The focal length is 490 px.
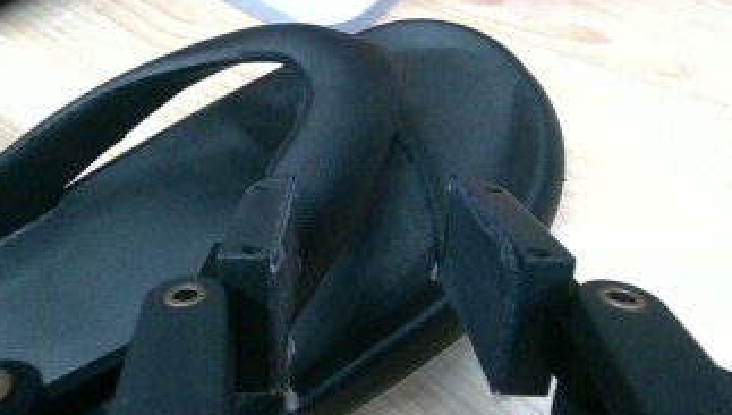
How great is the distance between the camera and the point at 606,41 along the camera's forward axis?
222 mm

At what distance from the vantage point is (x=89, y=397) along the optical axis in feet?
0.193

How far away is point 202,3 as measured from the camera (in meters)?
0.231

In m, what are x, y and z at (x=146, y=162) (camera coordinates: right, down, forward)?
(-0.077, -0.016, 0.165)

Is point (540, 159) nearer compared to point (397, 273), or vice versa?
point (397, 273)

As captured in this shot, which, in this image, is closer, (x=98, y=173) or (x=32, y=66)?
(x=98, y=173)

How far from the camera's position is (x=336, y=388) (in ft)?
0.379

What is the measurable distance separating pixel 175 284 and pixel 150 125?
145 millimetres

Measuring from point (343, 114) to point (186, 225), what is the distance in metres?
0.074

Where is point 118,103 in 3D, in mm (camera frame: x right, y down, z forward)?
(-78, -33, 148)

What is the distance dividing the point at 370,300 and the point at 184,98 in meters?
0.127

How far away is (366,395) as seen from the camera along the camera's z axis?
12.2cm

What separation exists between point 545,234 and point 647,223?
12.0 centimetres

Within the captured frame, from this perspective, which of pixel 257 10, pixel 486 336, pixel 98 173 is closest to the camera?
pixel 486 336

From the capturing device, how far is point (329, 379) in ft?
0.380

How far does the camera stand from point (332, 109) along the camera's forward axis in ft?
0.365

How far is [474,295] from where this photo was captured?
0.093 metres

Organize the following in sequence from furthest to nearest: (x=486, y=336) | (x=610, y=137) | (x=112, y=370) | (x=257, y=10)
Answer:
(x=257, y=10)
(x=610, y=137)
(x=486, y=336)
(x=112, y=370)

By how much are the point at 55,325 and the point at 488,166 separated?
140 millimetres

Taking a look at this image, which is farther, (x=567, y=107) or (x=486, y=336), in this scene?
(x=567, y=107)

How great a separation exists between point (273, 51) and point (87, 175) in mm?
84

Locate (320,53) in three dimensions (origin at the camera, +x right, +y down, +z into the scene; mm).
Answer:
(-12, -40, 126)

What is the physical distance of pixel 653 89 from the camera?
20.9 centimetres
